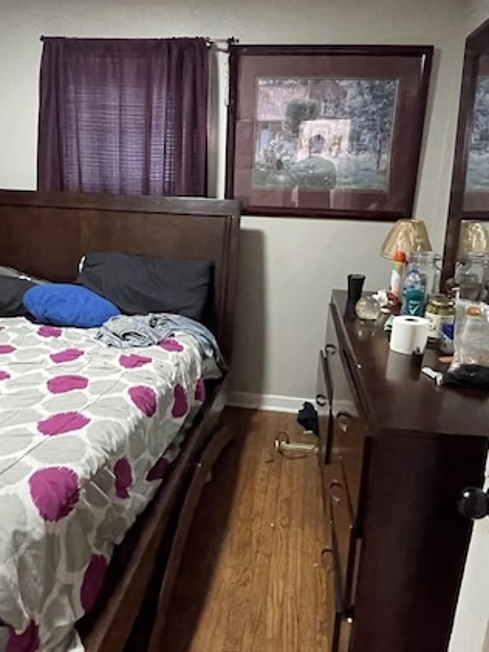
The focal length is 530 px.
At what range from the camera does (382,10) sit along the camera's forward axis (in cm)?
273

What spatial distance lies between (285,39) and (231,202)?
34.8 inches

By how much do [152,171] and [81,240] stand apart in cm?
57

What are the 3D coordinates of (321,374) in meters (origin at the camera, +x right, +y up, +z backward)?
(0.38, -0.25, -2.71)

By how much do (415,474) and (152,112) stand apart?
245cm

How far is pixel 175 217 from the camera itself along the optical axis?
9.66 feet

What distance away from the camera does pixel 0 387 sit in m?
1.74

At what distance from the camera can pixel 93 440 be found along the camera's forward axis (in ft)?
4.56

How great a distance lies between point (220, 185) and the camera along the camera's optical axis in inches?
120

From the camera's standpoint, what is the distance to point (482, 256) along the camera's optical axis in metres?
2.09

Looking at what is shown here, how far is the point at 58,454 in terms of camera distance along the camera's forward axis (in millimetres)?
1290

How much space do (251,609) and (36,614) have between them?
0.95 meters

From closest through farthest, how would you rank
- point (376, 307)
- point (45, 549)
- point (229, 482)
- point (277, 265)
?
point (45, 549) → point (376, 307) → point (229, 482) → point (277, 265)

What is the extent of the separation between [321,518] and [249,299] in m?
1.36

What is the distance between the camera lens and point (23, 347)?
7.25 feet

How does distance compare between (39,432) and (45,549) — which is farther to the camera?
(39,432)

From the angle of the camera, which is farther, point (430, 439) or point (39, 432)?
point (39, 432)

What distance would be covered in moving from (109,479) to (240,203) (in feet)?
6.28

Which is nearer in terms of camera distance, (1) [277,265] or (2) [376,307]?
(2) [376,307]

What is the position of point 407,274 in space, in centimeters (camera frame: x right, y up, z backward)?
(64, 20, -213)

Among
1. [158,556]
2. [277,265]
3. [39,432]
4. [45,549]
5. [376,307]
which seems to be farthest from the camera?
[277,265]

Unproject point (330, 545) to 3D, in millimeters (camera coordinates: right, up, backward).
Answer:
(285, -744, -1798)

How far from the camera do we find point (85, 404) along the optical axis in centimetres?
162
